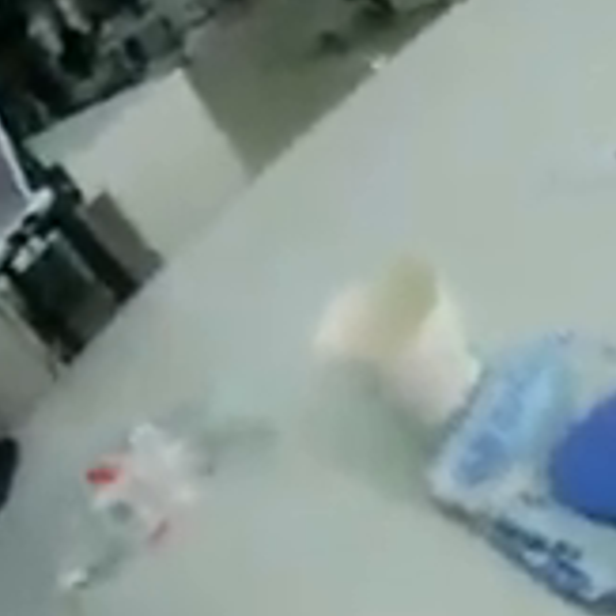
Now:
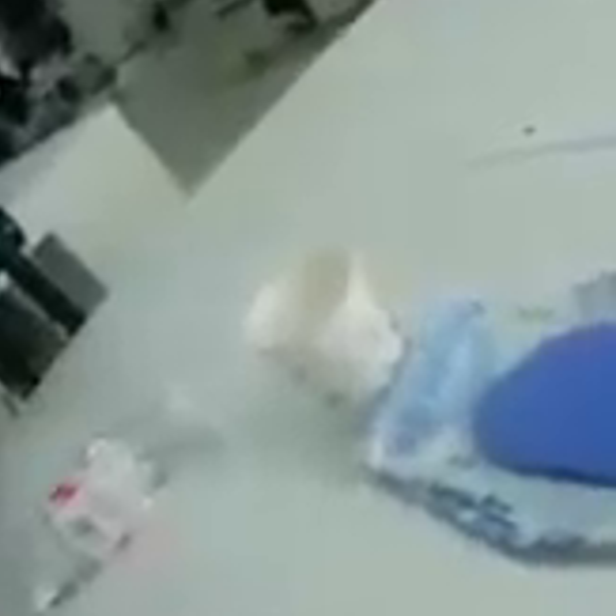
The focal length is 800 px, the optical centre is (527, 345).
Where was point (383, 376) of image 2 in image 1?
[458, 401]
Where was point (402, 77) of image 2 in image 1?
[488, 82]
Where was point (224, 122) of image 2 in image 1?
[293, 103]
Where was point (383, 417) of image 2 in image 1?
[453, 444]
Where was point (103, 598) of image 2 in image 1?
[134, 587]
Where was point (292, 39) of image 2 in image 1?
[368, 26]
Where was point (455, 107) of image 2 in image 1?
[543, 121]
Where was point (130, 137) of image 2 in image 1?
[194, 104]
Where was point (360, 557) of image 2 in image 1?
[415, 585]
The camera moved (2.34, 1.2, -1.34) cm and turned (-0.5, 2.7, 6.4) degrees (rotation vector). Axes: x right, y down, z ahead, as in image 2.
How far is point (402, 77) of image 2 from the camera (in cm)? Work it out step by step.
Same point in image 1: (488, 82)
Lens distortion: too large to triangulate
Depth ~ 76.4 cm
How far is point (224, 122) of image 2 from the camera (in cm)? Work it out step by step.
Same point in image 1: (293, 103)
Lens distortion: too large to triangulate
Depth ~ 409.0 cm
